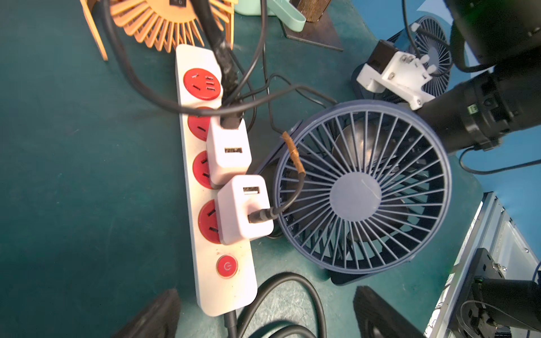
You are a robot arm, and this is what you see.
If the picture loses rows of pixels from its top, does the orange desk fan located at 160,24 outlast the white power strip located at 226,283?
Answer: No
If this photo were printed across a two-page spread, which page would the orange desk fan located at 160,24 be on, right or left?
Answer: Left
